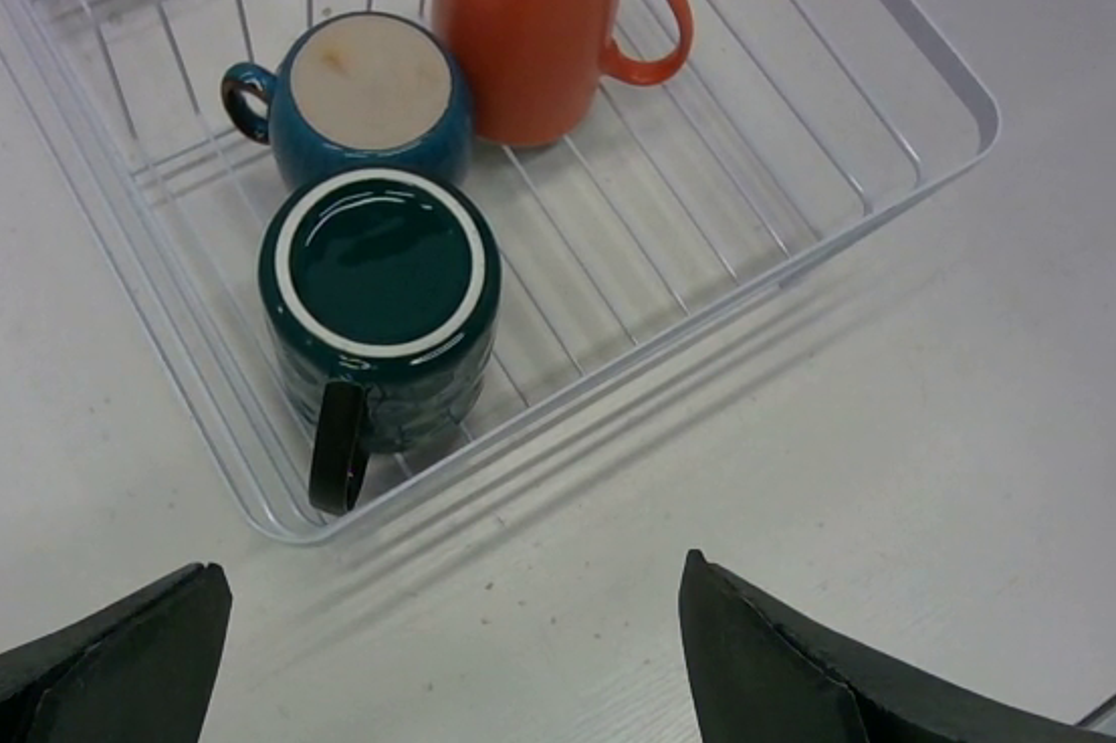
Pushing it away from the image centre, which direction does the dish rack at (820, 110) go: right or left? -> Right
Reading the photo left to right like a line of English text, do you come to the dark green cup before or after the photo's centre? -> Before
